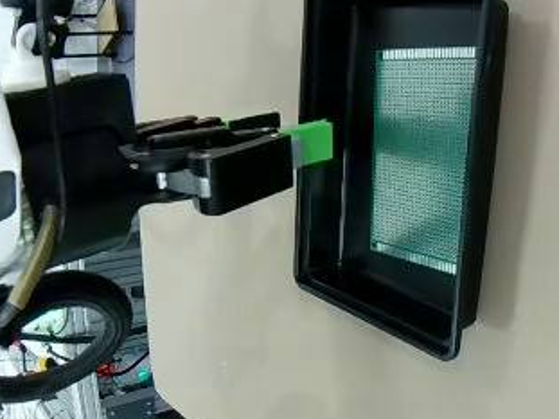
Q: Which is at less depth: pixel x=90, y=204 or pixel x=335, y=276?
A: pixel x=90, y=204
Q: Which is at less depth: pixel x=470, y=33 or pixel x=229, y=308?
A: pixel x=470, y=33
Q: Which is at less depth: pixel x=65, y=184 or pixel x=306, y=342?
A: pixel x=65, y=184
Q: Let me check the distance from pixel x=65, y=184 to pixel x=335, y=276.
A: 18.7 cm
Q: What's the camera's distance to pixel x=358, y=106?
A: 38.3 cm
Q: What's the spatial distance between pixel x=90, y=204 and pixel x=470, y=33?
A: 20.2 cm
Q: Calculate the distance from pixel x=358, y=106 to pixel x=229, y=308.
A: 24.1 cm
